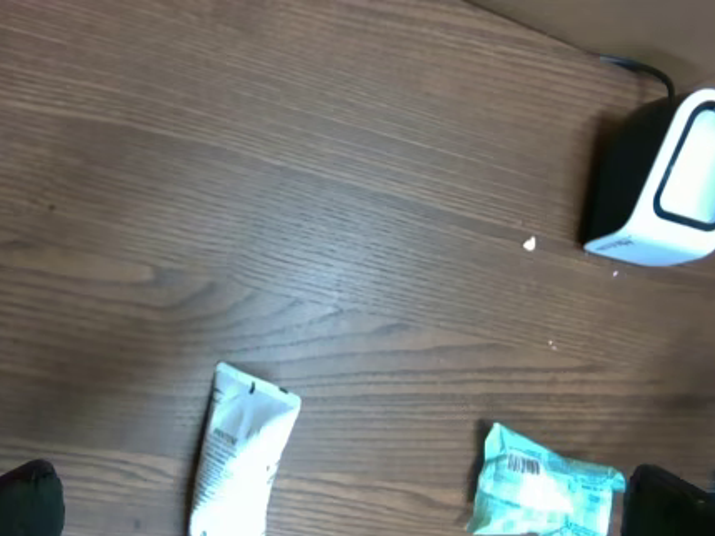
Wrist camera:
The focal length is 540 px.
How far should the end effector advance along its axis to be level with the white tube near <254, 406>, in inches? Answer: 8.0 inches
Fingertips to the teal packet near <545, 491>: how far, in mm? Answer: 374 millimetres
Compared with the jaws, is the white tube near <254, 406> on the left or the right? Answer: left
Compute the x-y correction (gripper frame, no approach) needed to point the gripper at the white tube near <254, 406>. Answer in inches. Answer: left 2.0 inches and down 5.3 inches
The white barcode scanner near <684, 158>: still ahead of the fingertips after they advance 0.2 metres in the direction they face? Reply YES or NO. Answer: YES
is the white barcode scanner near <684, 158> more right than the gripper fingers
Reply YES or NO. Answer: YES
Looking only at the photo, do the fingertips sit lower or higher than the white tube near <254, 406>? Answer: lower
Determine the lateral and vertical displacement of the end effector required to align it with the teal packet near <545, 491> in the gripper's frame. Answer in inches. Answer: right 6.3 inches and down 9.5 inches
